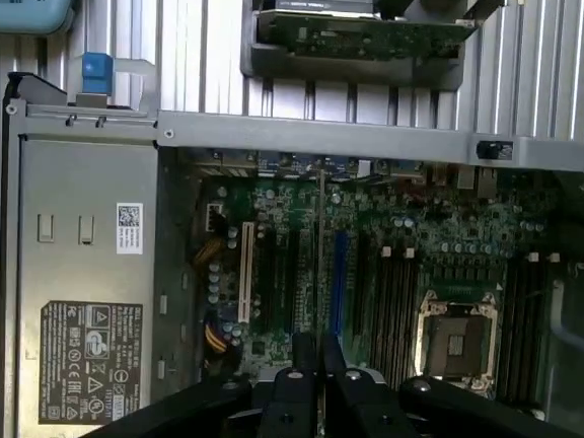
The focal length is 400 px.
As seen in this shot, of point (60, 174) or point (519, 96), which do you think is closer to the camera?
point (60, 174)

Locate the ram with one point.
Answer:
(320, 252)

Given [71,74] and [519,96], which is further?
[519,96]

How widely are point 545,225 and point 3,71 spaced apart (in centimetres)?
50.8

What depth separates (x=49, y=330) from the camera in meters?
0.196

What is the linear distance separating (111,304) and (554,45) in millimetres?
452

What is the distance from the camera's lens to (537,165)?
213mm

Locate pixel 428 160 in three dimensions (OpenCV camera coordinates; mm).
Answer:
(70, -30, 207)

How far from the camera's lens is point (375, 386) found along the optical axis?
10.3 cm

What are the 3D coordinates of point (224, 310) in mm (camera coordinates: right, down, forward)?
(-59, 81, 349)

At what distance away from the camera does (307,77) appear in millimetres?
366

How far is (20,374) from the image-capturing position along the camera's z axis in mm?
196

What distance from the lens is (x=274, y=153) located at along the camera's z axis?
208mm

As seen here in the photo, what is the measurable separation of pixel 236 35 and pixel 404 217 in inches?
8.78

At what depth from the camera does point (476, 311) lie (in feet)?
1.212

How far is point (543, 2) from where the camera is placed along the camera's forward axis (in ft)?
1.284

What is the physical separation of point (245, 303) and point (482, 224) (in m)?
0.226

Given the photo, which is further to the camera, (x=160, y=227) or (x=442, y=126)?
(x=442, y=126)
